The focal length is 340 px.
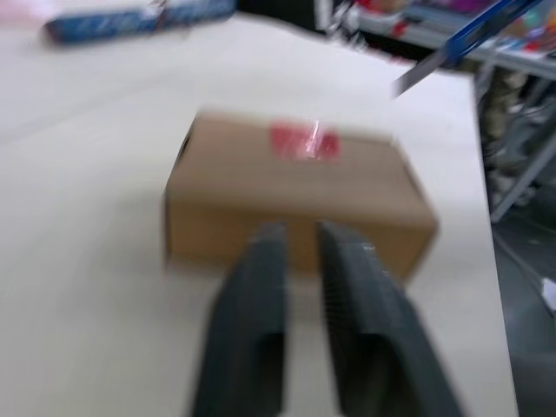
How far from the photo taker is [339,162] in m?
0.191

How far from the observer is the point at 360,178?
0.181 metres

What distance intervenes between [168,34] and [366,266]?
0.535 meters

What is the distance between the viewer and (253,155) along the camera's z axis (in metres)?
0.183

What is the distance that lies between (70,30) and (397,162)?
0.432 metres

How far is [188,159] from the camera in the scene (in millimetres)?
168

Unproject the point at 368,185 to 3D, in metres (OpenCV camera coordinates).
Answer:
(0.047, -0.013, 0.177)

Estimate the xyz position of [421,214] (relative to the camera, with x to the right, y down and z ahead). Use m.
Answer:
(0.070, 0.002, 0.166)

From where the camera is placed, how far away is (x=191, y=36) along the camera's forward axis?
0.506 meters

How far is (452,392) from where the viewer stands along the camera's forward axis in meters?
0.057

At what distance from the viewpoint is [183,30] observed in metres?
0.519

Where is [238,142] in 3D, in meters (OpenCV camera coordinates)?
(-0.022, -0.037, 0.191)

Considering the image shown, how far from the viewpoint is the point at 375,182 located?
0.589 ft

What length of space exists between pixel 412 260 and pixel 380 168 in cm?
5.3

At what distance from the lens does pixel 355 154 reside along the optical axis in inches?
7.92
